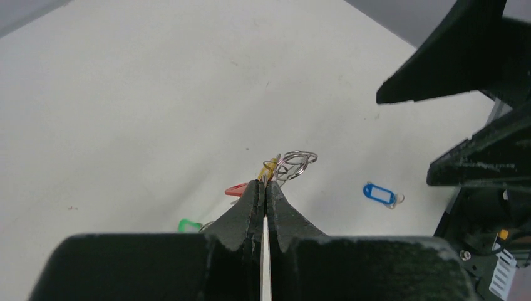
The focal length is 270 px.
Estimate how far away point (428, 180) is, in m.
0.137
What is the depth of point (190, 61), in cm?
45.4
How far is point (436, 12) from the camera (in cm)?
53.3
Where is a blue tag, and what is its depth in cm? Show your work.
Location: (375, 192)
Opposite edges: (364, 188), (396, 200)
Span in pixels = √((396 − 364)² + (200 − 188)²) = 34 px
True span ≈ 5.1 cm
Distance from the camera = focal length × true span ÷ span in pixels = 270 × 5.1 ÷ 34 = 40.5 cm
